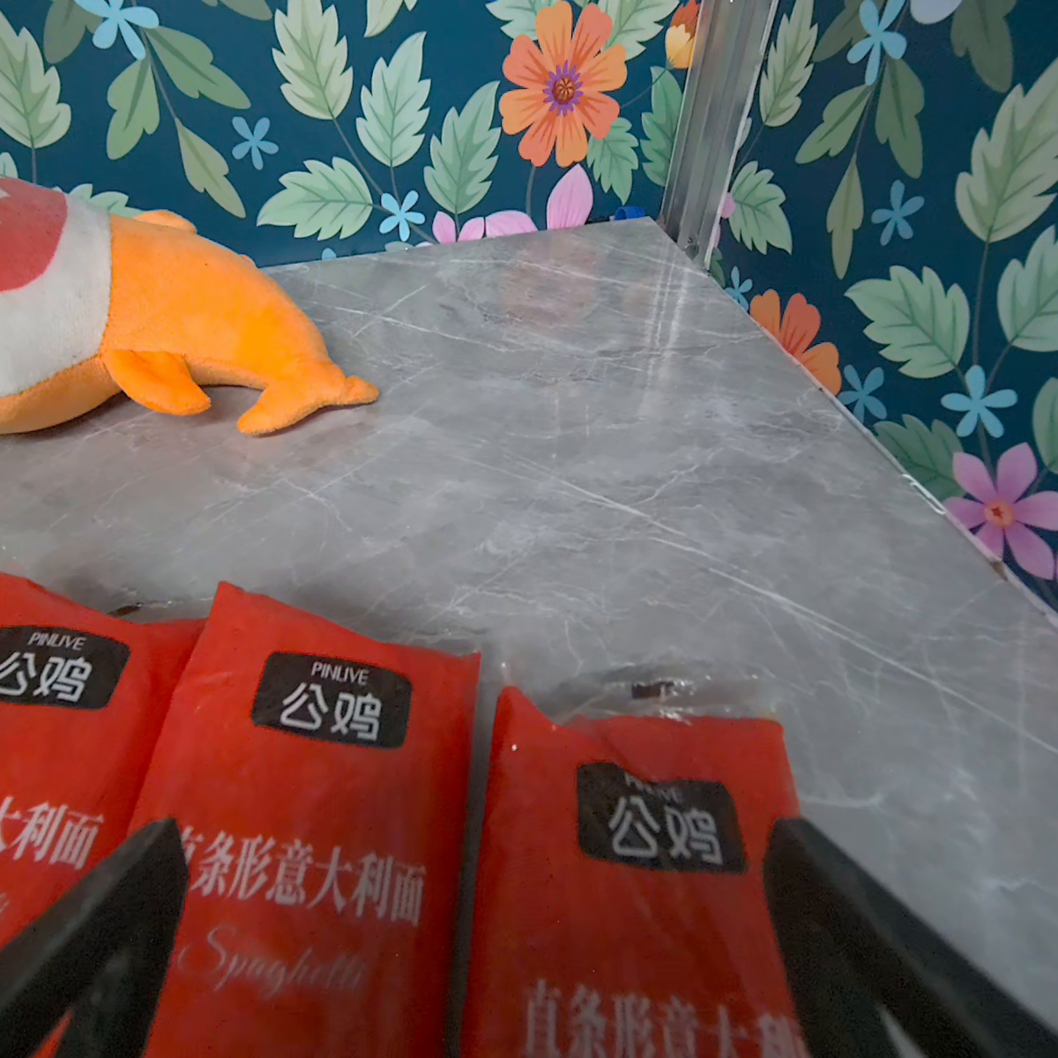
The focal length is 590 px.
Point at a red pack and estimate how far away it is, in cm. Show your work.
Position in the image: (316, 740)
Endpoints: (136, 816), (460, 845)
Apparent size = sqrt((460 - 136)^2 + (845 - 816)^2) = 325 px
Actual size ≈ 8.3 cm
Distance = focal length * actual size / apparent size = 590 * 8.3 / 325 = 15.1 cm
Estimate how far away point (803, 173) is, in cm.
36.9
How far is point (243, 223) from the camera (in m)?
0.405
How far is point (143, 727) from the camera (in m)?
0.170
